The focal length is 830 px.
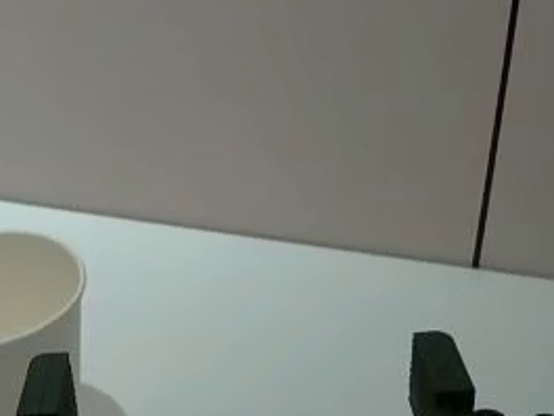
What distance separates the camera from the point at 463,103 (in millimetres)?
522

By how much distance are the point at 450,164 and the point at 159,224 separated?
0.219m

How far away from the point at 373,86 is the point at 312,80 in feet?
0.130

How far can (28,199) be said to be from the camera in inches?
25.02

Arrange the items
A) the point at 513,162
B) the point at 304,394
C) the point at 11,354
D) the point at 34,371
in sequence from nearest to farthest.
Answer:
the point at 34,371 < the point at 11,354 < the point at 304,394 < the point at 513,162

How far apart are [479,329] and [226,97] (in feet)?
0.726

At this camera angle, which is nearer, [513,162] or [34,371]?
[34,371]

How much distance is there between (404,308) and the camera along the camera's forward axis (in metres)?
0.547

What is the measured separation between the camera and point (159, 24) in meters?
0.539

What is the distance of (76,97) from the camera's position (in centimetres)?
58.2

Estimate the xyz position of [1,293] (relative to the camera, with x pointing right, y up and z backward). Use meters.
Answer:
(-0.139, -0.043, -0.411)

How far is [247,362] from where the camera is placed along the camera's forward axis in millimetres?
500

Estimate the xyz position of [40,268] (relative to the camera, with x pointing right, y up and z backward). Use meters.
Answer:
(-0.119, -0.030, -0.412)

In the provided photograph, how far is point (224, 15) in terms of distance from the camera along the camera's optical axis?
526 mm

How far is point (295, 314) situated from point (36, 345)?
0.223 meters

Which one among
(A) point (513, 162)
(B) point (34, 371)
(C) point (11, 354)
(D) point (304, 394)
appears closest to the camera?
(B) point (34, 371)

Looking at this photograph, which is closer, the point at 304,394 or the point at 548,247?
the point at 304,394

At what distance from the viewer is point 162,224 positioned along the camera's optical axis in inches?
24.45

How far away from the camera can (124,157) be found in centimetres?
59.9

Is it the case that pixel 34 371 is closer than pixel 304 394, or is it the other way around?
pixel 34 371

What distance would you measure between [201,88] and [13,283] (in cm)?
20.5

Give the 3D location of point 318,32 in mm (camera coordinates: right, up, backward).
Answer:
(26, 112, -519)

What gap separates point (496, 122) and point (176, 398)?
25.9 cm
